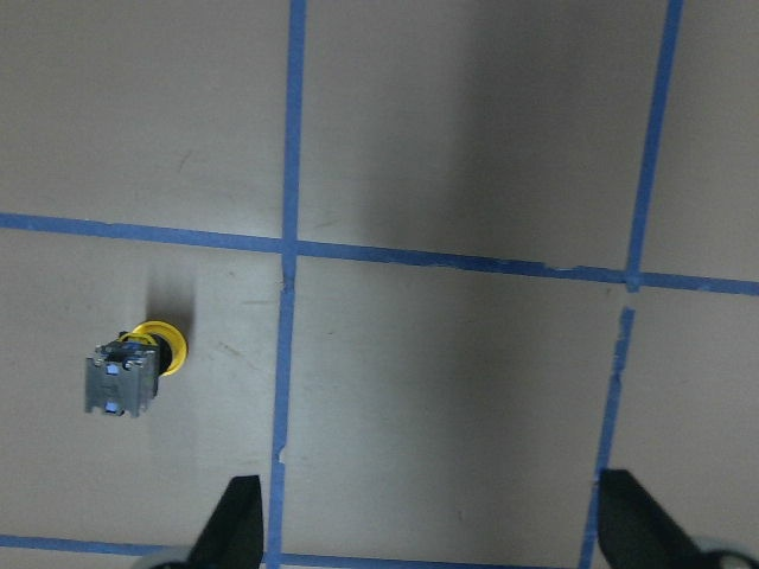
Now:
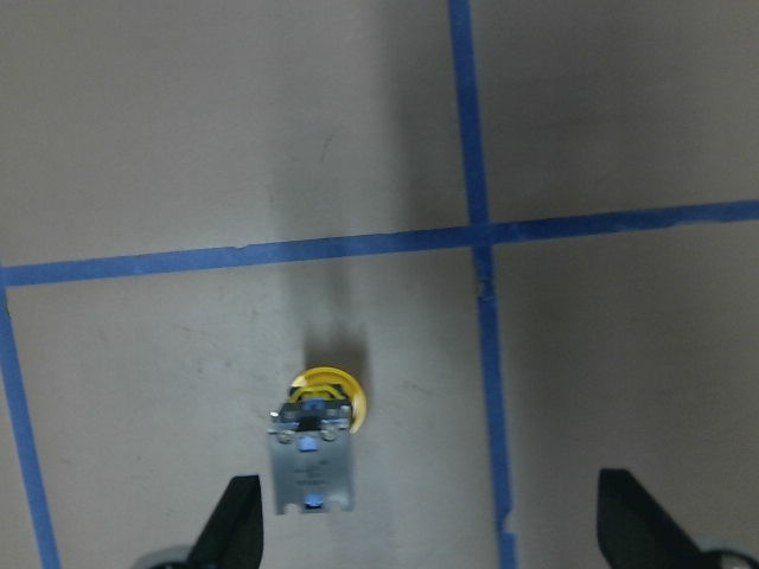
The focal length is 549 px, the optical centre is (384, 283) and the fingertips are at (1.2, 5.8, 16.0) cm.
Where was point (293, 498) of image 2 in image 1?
[98, 403]
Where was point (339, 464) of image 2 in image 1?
[132, 386]
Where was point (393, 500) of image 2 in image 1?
[198, 424]
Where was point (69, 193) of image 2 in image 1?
out of view
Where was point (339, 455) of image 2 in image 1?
[132, 381]
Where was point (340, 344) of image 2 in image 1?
[175, 307]
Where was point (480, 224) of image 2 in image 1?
[290, 239]
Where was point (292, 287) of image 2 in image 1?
[144, 259]
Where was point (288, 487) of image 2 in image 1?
[95, 396]
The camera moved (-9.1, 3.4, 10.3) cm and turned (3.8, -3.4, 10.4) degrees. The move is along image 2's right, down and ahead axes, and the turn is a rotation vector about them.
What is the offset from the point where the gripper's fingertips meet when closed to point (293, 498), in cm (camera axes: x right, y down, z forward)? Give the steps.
In image 1: (98, 403)
Lens distortion: small
With the camera's turn undone = (98, 403) rotated by (-3.8, 3.4, -10.4) degrees = (162, 484)
Shift in x = 162 - 293 = -131 px
Pixels from centre = 162 - 384 = -222 px
Depth = (focal length * move right - pixels from centre * move ahead) / shift = (549 * (-9.1) - (-222) * 10.3) / (-131) = (-4995.9 - (-2286.6)) / (-131) = -2709.3 / (-131) = 20.7 cm
Right of the camera = (x - centre x) * depth / focal length = (293 - 384) * 20.7 / 549 = -3.4 cm
Down from the camera = (y - centre y) * depth / focal length = (498 - 283) * 20.7 / 549 = 8.1 cm
Offset = (right, down, depth) - fingertips = (-3.4, 8.1, 20.7) - (1.2, 5.8, 16.0) = (-4.6, 2.3, 4.7) cm
Is that point where the fingertips would close? no
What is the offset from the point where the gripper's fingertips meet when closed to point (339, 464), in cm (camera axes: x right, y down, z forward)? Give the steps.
In image 1: (132, 386)
Lens distortion: small
With the camera's turn undone = (132, 386) rotated by (-3.8, 3.4, -10.4) degrees = (192, 462)
Shift in x = 192 - 339 = -147 px
Pixels from centre = 192 - 384 = -192 px
Depth = (focal length * move right - pixels from centre * move ahead) / shift = (549 * (-9.1) - (-192) * 10.3) / (-147) = (-4995.9 - (-1977.6)) / (-147) = -3018.3 / (-147) = 20.5 cm
Right of the camera = (x - centre x) * depth / focal length = (339 - 384) * 20.5 / 549 = -1.7 cm
Down from the camera = (y - centre y) * depth / focal length = (464 - 283) * 20.5 / 549 = 6.8 cm
Offset = (right, down, depth) - fingertips = (-1.7, 6.8, 20.5) - (1.2, 5.8, 16.0) = (-2.9, 1.0, 4.5) cm
Is that point where the fingertips would close? no
